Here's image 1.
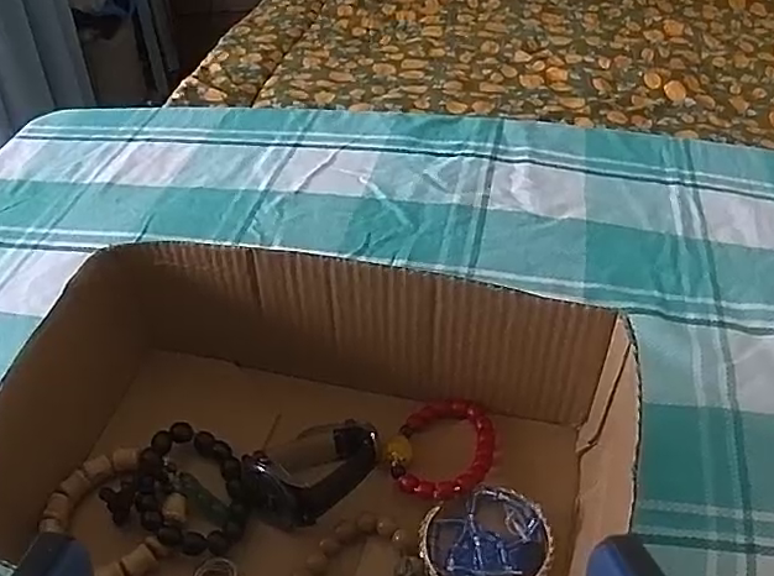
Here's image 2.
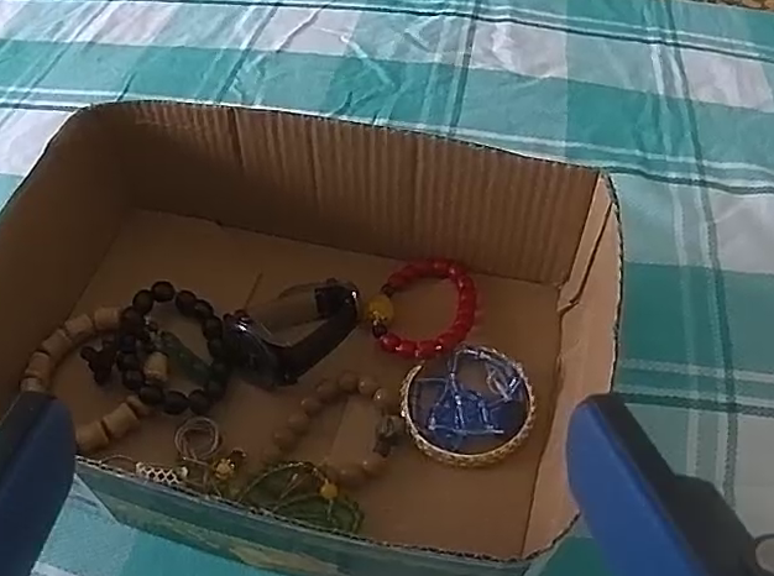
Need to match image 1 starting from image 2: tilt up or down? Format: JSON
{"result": "up"}
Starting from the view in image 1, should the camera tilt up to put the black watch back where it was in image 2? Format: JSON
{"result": "no"}
